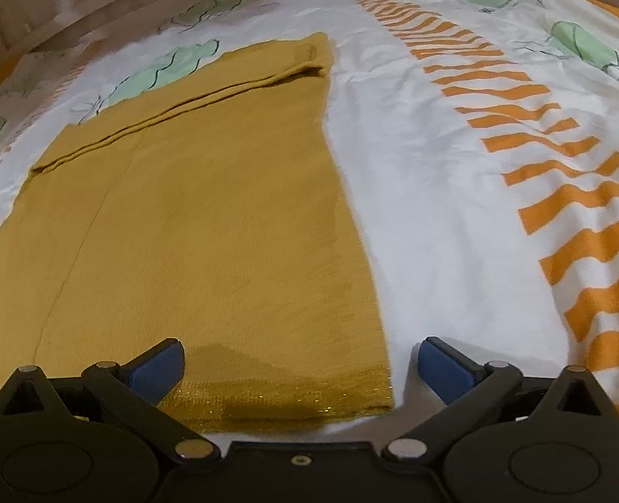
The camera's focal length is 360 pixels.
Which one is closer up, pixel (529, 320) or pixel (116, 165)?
pixel (529, 320)
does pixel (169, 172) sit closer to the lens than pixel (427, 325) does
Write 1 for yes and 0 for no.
0
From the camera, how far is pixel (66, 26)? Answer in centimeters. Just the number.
98.0
